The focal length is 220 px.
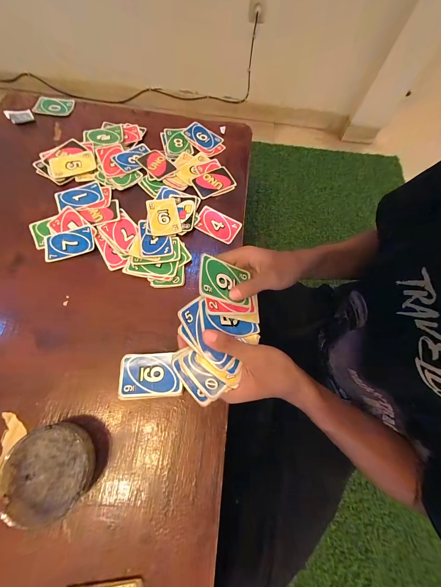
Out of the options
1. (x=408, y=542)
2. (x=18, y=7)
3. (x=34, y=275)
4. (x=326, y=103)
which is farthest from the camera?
(x=326, y=103)

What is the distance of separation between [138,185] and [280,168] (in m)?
0.671

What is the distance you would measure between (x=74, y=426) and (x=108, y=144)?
51.6 cm

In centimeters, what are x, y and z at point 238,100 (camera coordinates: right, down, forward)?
(11.2, -119.6, 137.3)

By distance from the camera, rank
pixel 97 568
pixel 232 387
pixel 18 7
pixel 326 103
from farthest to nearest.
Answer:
pixel 326 103, pixel 18 7, pixel 97 568, pixel 232 387

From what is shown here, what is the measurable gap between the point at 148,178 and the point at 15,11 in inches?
49.57

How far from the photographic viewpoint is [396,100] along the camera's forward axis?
1.264 m

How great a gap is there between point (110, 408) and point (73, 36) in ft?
5.217

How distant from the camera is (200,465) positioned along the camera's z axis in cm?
29.4

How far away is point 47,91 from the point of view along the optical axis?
145.1cm

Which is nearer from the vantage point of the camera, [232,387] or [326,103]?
[232,387]

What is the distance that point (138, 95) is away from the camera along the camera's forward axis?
4.504 ft

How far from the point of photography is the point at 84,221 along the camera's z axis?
401mm

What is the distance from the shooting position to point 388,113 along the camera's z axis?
1.319m

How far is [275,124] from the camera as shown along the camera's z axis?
146.9cm

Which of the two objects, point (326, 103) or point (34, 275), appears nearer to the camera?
point (34, 275)

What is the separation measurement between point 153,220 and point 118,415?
322 mm

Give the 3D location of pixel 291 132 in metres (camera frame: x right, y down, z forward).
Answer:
(0.490, -1.108, 1.519)

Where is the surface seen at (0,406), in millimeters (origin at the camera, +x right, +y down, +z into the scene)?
(-304, 157, 306)

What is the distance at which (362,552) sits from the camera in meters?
0.500

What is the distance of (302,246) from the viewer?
2.537 ft

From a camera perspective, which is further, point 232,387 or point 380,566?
point 380,566

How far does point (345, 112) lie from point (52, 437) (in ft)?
6.760
